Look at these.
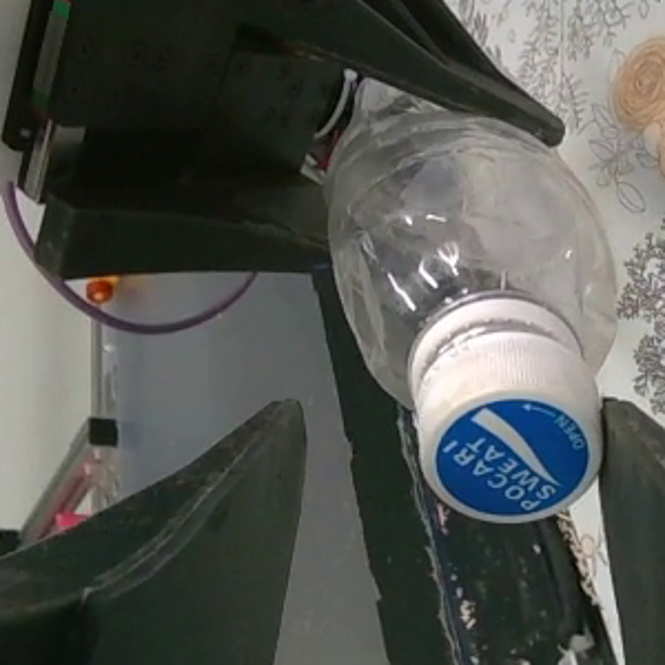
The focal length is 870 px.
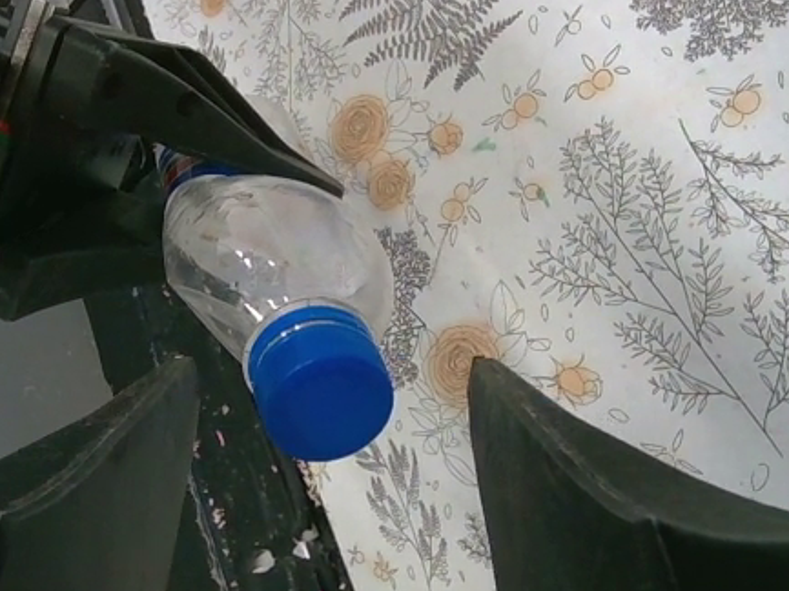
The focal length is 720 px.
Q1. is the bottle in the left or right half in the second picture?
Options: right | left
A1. left

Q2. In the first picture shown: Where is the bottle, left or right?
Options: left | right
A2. right

